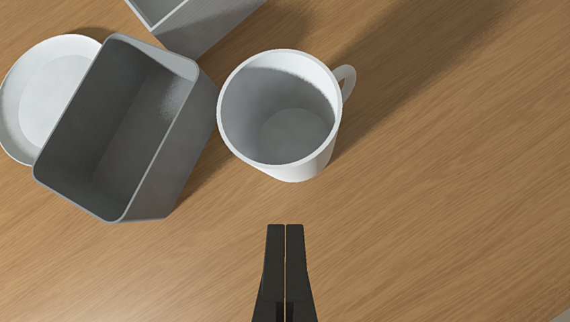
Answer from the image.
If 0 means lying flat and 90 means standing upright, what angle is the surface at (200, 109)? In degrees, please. 90
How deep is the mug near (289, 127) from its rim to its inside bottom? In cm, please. 11
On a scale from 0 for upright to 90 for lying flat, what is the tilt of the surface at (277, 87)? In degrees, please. 1
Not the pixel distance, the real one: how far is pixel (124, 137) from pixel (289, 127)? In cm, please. 21
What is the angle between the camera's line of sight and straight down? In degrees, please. 13
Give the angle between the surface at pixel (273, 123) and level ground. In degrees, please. 0
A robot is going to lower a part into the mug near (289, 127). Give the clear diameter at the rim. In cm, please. 9
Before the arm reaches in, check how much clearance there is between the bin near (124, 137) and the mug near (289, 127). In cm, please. 5
